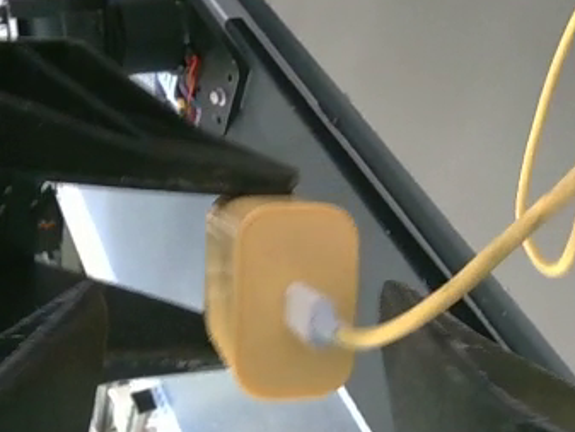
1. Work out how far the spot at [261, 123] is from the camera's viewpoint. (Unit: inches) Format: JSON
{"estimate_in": 18.9}
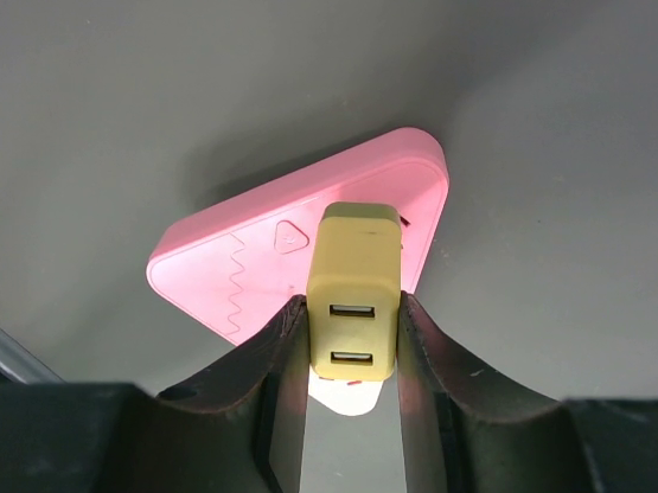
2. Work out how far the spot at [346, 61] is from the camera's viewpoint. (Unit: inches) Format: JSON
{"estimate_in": 7.2}
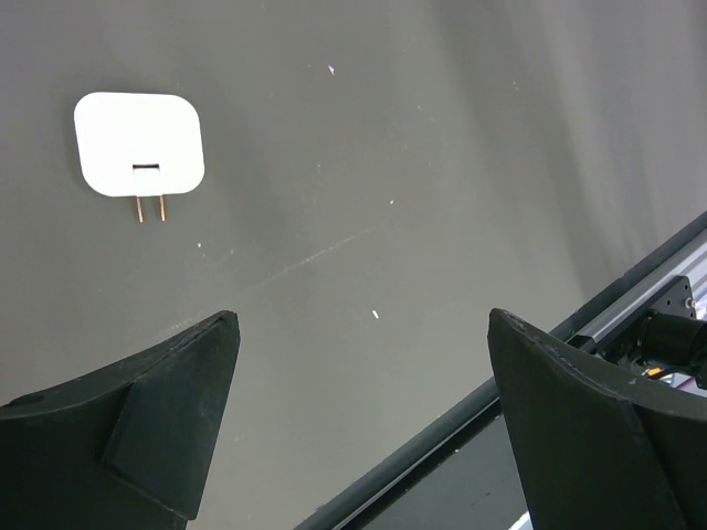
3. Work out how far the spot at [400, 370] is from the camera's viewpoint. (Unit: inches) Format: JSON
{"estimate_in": 14.2}
